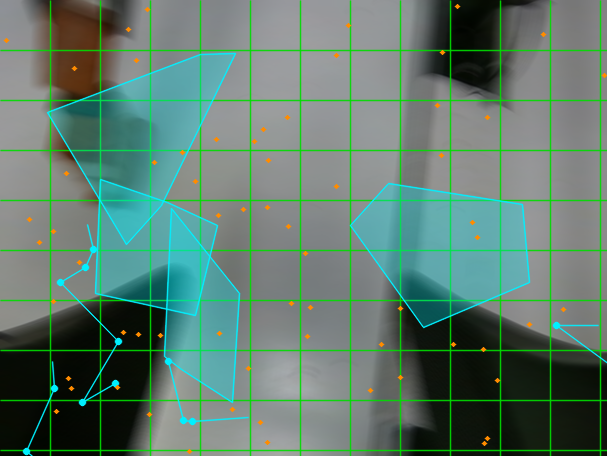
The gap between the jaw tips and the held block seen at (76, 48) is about 17.6 cm.
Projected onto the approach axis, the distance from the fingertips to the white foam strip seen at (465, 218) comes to 20.7 cm.
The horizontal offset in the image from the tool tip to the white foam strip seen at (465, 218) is 19.4 cm to the right.
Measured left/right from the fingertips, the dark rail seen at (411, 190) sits 12.9 cm to the right.
